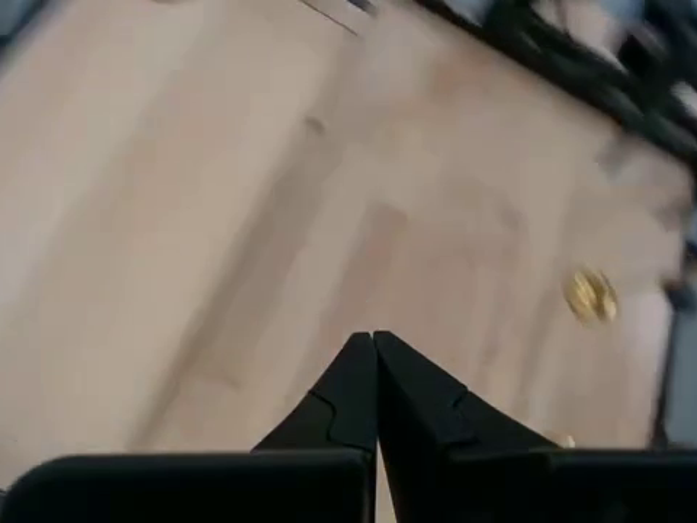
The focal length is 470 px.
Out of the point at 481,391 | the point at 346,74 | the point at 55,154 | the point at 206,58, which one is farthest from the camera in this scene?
the point at 346,74

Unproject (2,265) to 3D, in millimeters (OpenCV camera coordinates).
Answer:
(-211, 2, 272)

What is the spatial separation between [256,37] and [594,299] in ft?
1.619

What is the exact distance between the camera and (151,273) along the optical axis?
11.78 inches

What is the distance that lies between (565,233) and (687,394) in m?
0.262

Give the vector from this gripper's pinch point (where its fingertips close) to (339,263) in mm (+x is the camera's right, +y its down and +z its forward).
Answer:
(-15, -18, 392)

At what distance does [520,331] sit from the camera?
0.551m

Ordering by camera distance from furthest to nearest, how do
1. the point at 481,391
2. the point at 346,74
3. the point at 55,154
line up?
the point at 346,74 > the point at 481,391 > the point at 55,154

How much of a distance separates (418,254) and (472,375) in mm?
144

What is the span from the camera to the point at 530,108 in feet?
2.116

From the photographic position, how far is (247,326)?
45.5 cm

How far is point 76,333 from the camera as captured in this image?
0.276 metres

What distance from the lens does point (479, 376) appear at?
521 millimetres

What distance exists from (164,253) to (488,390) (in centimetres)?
37.8

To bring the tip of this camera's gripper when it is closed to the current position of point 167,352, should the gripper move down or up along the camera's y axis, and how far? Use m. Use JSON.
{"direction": "down", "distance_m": 0.037}

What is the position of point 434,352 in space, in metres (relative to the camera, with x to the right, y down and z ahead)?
(0.092, 0.098, 0.511)

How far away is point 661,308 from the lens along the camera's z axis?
2.064ft

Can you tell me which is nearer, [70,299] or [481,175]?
[70,299]

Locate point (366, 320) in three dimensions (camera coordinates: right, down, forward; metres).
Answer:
(0.018, 0.062, 0.495)

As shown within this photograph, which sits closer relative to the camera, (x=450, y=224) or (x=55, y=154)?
(x=55, y=154)

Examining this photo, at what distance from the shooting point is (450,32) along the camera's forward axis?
0.634 meters

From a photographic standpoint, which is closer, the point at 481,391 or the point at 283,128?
the point at 283,128

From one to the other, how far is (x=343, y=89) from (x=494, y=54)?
237mm

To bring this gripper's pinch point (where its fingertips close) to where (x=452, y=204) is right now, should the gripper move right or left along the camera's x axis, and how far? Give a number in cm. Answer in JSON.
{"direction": "right", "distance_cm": 11.8}

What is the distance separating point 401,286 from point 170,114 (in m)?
0.295

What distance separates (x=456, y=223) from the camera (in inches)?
22.10

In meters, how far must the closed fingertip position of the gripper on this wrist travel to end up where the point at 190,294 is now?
0.222
